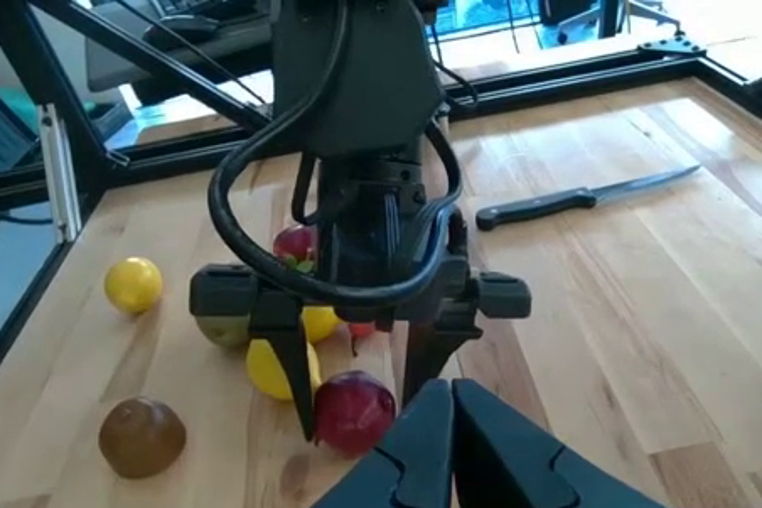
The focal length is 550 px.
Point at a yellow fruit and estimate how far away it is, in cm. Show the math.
Pixel: (134, 277)
Opposite edges: (125, 261), (142, 310)
Span in pixels = √((142 − 125)² + (310 − 261)²) = 52 px
Actual span ≈ 4.3 cm
Distance from the camera = focal length × actual span / span in pixels = 550 × 4.3 / 52 = 45.5 cm
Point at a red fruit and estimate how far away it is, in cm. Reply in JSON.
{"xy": [354, 399], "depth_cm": 30.7}
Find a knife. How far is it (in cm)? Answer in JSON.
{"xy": [584, 196], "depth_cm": 47.4}
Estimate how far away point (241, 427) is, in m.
0.350
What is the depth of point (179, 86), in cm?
59.1
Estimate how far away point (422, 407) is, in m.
0.090
